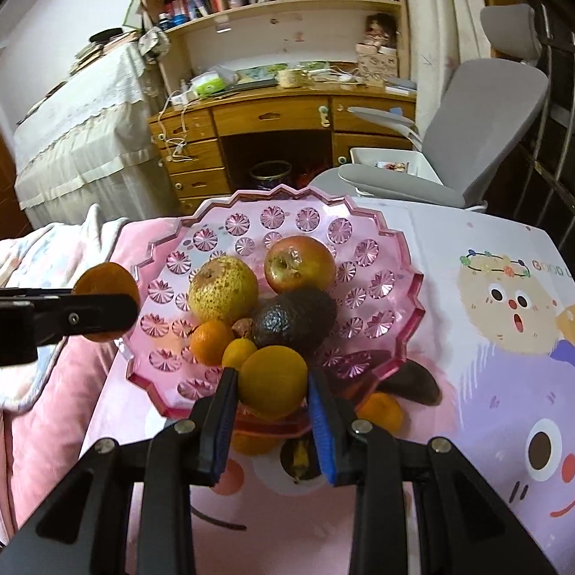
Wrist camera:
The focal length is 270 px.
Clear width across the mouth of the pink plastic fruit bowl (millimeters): 256
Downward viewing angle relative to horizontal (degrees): 49
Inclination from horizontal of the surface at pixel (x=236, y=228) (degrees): 44
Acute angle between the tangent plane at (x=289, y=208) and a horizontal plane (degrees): 45
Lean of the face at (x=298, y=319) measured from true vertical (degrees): 67
